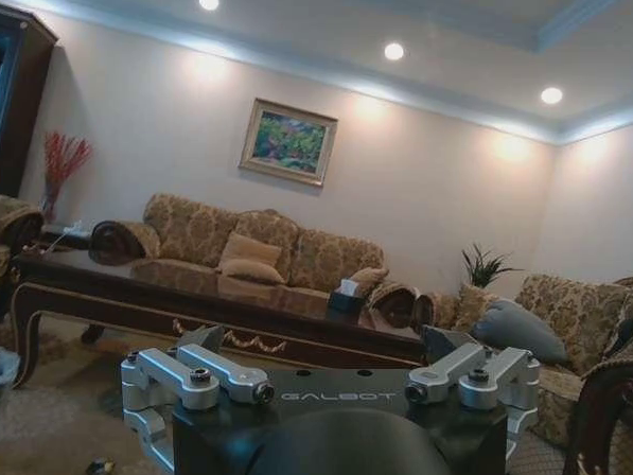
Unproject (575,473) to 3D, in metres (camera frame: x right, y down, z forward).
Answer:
(0.854, 0.781, 1.385)

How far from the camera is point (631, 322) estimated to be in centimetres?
153.3

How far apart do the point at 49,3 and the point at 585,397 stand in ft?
15.35

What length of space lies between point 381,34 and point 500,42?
2.899ft

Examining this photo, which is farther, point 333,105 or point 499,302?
point 333,105

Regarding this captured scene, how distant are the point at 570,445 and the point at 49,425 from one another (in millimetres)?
1781

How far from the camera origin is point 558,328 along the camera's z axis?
2410 millimetres

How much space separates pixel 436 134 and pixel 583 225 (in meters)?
1.50

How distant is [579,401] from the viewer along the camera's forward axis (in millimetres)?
1450

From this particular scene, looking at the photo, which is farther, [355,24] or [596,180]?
[596,180]

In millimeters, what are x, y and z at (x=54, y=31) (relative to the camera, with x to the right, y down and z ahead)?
(-2308, -1820, 3551)

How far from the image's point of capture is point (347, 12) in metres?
3.08

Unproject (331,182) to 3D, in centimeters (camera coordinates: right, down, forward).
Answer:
(13.3, -50.6, 386.5)

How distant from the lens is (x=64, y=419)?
4.650ft

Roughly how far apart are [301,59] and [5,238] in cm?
281.1

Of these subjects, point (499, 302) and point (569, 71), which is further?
point (569, 71)

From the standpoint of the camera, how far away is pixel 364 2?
290.5 centimetres

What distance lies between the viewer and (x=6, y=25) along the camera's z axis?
3099mm

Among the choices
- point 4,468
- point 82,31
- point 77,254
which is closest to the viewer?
point 4,468

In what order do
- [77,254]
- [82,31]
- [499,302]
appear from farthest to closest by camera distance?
[82,31] → [499,302] → [77,254]

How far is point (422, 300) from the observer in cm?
287.1

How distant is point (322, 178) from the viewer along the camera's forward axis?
3844 millimetres

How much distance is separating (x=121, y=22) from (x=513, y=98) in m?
3.61
